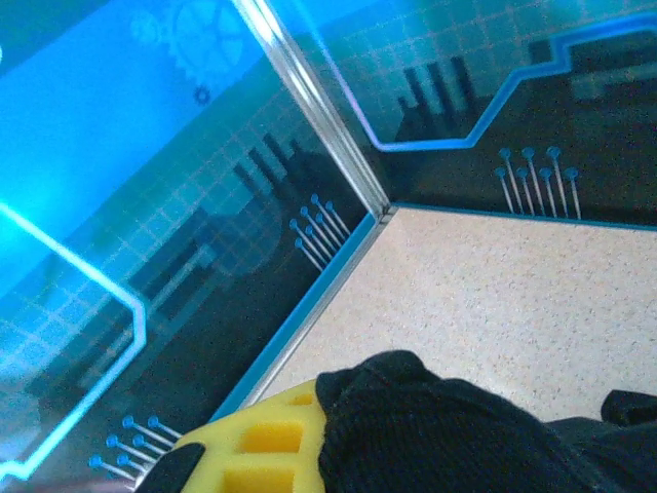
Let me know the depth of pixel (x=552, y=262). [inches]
23.7
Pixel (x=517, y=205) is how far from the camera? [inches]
27.8
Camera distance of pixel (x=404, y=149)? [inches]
30.5
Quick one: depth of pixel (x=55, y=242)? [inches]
22.6
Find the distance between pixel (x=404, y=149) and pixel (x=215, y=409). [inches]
24.5
